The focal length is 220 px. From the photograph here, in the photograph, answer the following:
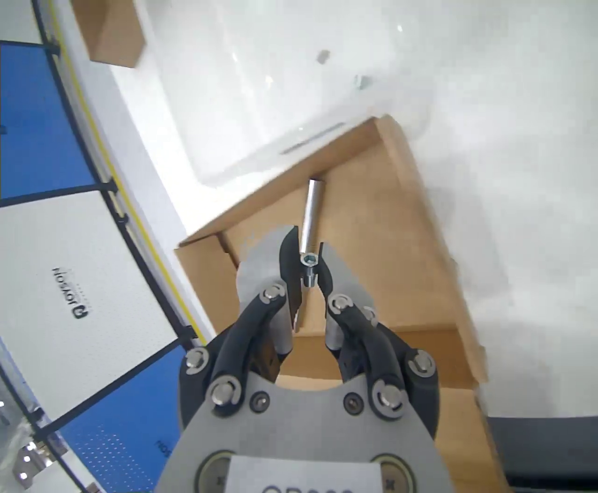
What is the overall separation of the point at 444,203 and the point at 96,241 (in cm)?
202.4

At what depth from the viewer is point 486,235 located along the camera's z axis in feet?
0.608

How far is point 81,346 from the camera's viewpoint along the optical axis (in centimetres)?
128.8

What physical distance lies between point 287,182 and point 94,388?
1.872 m

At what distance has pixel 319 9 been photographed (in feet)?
0.601

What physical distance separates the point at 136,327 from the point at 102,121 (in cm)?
142.7

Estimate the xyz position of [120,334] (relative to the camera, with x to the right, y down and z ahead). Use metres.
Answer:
(-1.192, 0.582, 1.456)

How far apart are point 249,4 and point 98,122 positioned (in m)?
1.885

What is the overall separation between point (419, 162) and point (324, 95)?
10.7 centimetres

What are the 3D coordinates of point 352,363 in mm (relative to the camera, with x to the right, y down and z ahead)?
(20, 42, 80)

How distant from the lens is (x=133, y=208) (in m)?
1.588

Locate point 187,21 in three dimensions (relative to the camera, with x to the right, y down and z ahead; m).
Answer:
(-0.106, -0.219, 0.199)

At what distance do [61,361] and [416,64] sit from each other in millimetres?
1978

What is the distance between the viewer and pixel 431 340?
8.24 inches

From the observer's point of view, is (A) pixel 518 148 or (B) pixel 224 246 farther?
(B) pixel 224 246

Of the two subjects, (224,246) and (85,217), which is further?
(85,217)

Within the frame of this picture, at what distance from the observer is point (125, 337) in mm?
1471

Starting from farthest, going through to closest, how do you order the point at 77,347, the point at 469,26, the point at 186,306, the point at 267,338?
the point at 186,306 → the point at 77,347 → the point at 469,26 → the point at 267,338

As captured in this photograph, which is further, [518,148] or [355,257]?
[355,257]

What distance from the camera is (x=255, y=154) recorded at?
0.853 ft

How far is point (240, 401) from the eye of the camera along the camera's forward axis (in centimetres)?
5.9

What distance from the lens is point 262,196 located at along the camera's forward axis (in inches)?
9.03

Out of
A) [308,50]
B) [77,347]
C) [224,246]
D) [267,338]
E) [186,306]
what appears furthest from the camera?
[186,306]
